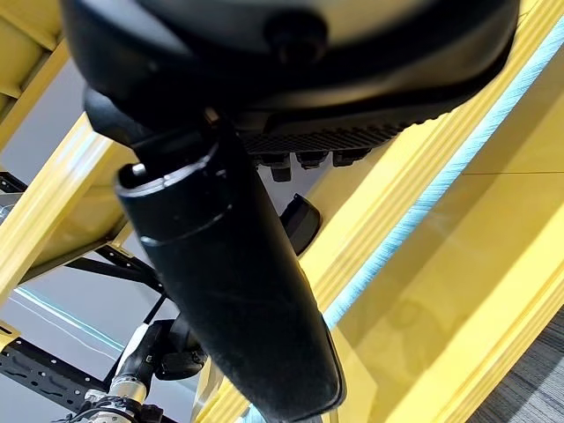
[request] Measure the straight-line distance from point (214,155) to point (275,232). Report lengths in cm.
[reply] 2.4 centimeters
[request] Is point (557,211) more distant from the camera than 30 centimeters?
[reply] yes
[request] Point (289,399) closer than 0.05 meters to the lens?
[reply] no
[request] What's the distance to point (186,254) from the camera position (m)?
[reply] 0.060 meters
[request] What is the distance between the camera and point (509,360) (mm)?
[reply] 458 millimeters
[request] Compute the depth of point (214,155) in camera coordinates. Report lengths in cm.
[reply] 5.6 centimeters
